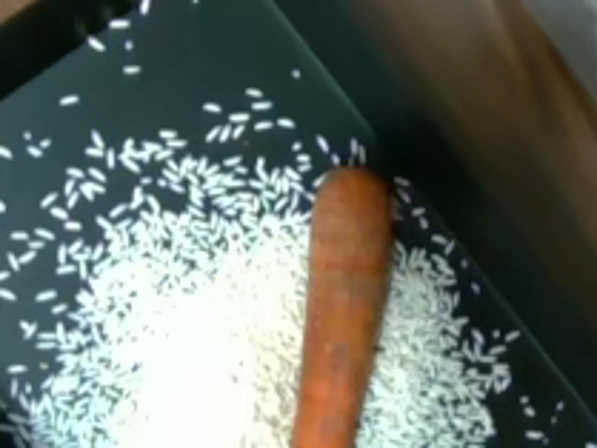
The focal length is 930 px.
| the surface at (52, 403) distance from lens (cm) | 32.5 |
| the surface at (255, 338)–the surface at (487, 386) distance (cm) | 8.7 |
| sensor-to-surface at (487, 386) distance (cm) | 34.3 |
